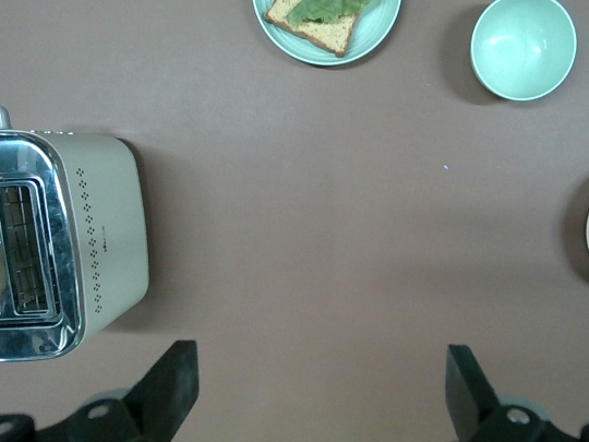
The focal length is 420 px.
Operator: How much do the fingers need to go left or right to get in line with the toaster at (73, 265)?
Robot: Left by 0.284 meters
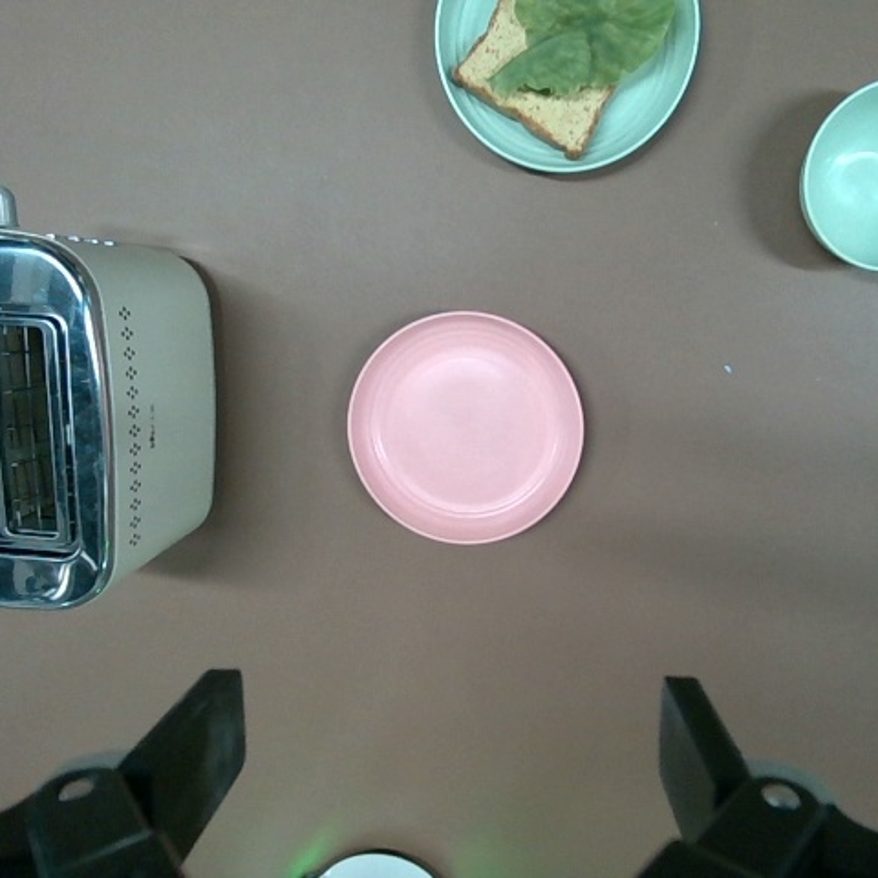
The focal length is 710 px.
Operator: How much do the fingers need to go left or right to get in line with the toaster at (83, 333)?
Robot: Left by 0.249 meters
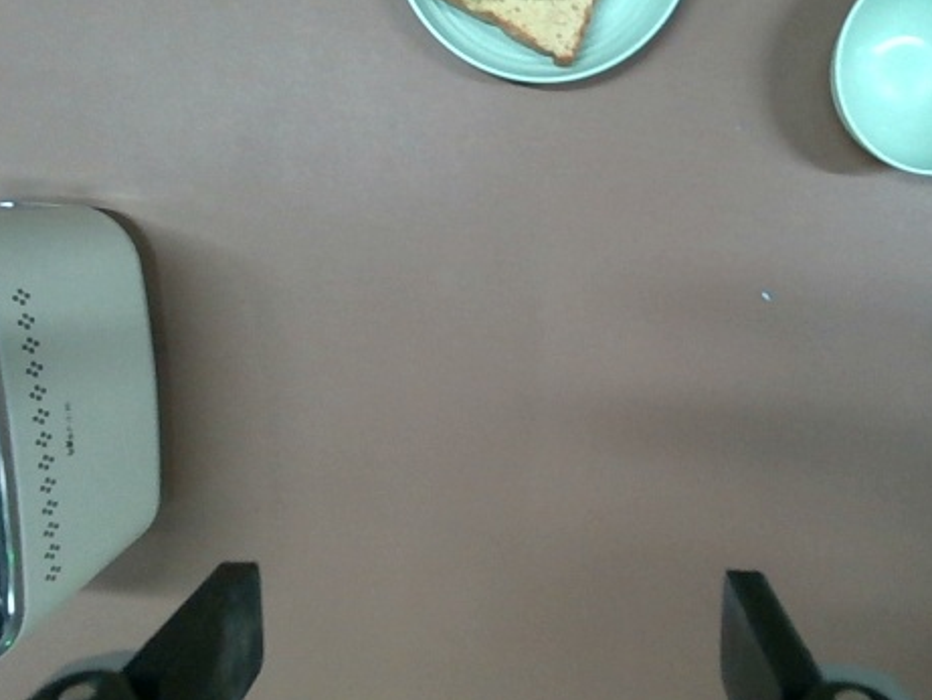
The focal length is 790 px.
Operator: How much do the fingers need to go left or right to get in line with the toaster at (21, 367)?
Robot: Left by 0.265 meters
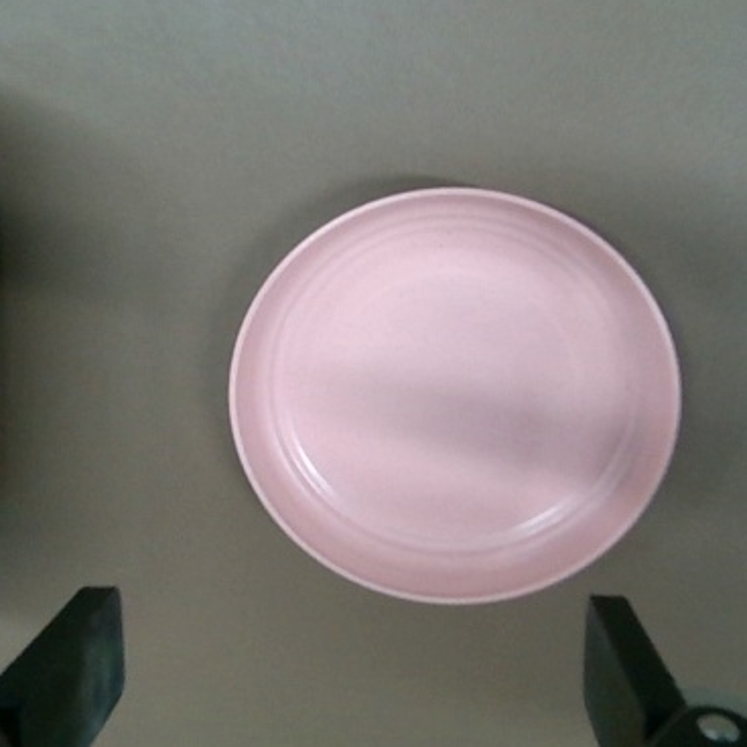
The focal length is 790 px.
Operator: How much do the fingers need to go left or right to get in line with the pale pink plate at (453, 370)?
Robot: Right by 0.033 meters
